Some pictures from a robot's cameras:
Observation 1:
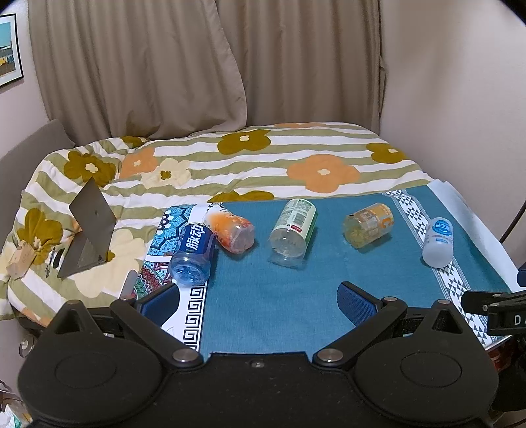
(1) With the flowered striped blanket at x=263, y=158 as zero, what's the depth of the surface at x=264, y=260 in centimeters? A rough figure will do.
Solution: Looks like -64 centimetres.
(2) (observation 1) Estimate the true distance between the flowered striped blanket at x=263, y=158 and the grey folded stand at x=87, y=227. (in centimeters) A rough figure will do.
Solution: ~76 centimetres
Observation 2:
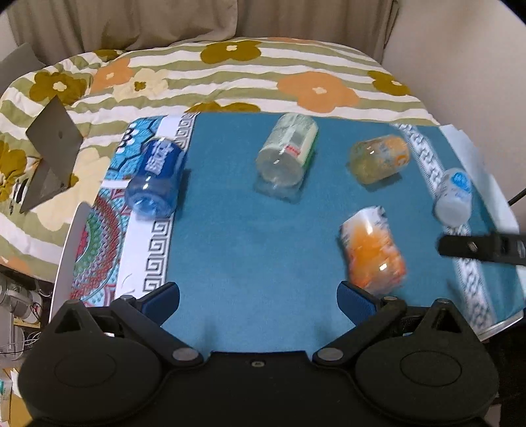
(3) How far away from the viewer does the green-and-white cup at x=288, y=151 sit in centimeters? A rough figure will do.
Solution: The depth is 27 centimetres.
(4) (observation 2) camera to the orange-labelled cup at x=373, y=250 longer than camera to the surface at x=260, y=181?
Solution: No.
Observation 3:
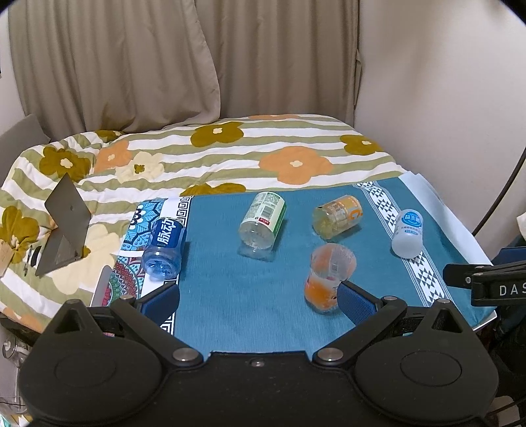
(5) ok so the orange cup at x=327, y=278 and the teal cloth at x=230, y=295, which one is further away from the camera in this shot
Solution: Farther: the teal cloth
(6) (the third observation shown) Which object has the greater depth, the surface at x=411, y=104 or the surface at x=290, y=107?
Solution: The surface at x=290, y=107 is the more distant one.
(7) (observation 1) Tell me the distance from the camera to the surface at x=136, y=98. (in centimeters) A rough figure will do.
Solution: Close to 126 centimetres.
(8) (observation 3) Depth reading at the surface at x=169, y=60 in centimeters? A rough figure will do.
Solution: The depth is 107 centimetres.
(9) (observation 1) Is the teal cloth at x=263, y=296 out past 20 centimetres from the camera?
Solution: Yes.
